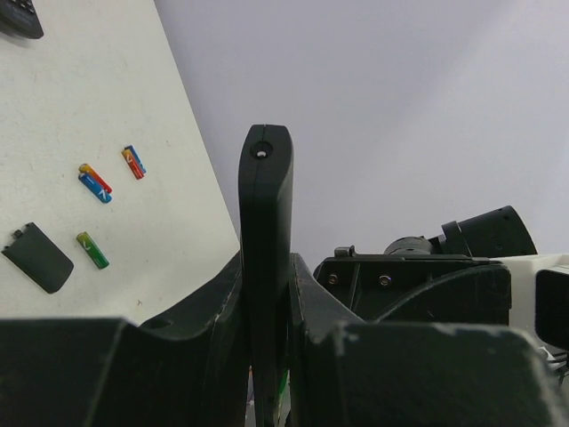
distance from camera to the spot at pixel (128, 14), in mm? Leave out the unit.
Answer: 626
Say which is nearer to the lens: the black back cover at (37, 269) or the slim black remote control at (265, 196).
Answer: slim black remote control
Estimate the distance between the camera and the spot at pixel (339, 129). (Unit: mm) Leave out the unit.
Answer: 786
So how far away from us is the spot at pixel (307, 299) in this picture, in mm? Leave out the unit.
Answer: 91
